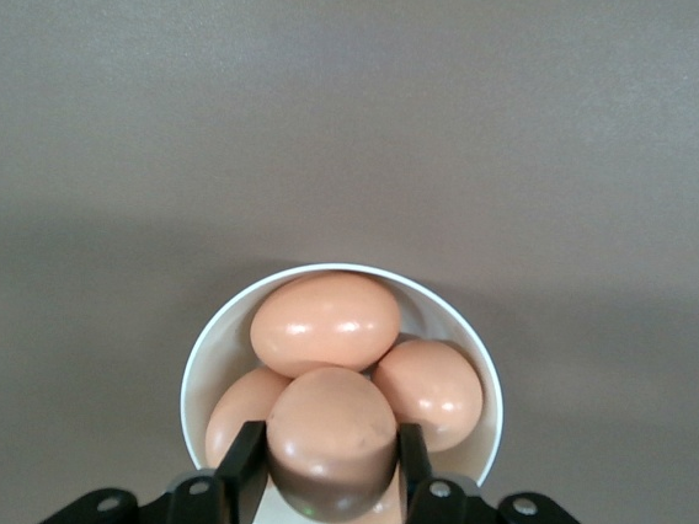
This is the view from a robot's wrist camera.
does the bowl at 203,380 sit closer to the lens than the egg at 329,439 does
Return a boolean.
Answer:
False
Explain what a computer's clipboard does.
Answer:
It temporarily holds copied or cut data so it can be pasted elsewhere.
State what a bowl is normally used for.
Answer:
A bowl is normally used for holding or serving food.
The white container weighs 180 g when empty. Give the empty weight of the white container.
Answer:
The white container weighs 180 g when empty.
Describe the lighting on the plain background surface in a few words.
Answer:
Soft and dim, with faint shadows.
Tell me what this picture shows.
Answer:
A black two-fingered gripper is at an egg, with more brown eggs in a round white container on a plain grey surface.
